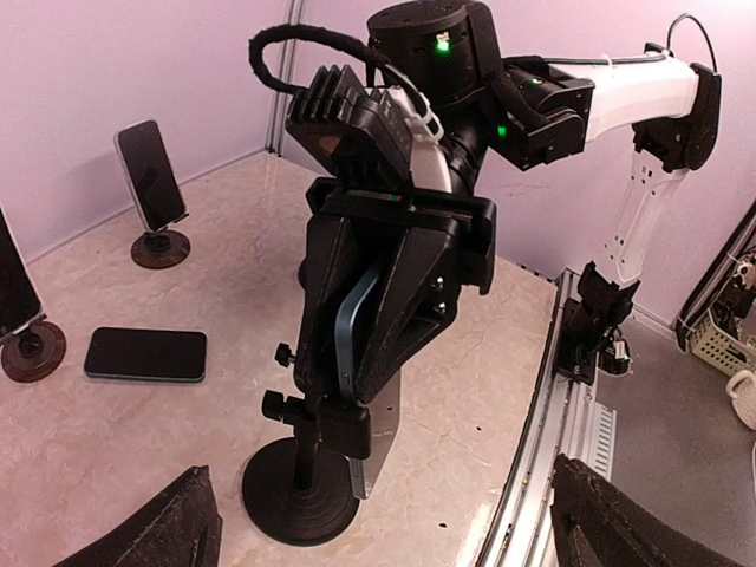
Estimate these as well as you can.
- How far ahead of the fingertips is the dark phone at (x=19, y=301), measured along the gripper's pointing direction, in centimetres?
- roughly 22.5 cm
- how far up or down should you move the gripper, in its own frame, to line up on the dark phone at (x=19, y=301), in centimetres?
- 7.3 cm down
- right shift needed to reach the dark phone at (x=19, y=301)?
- no
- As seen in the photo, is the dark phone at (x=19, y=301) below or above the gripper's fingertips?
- above
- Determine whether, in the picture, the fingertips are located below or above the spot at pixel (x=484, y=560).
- above
